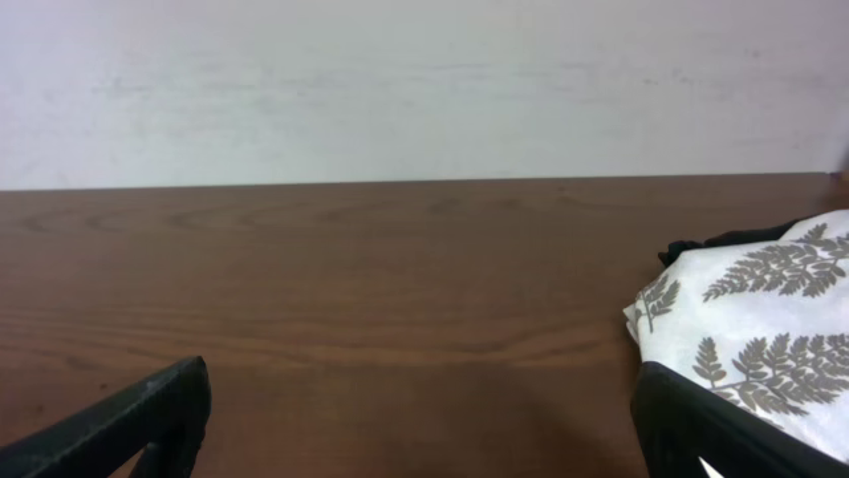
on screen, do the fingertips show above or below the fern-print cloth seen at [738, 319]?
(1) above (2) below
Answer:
(2) below
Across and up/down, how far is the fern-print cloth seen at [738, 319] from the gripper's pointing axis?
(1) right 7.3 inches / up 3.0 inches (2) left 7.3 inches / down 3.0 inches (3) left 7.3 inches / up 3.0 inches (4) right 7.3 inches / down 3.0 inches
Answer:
(4) right 7.3 inches / down 3.0 inches
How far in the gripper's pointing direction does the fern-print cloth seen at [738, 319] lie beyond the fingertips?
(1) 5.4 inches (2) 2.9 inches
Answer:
(1) 5.4 inches
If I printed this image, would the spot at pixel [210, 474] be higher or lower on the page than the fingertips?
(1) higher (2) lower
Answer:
(2) lower
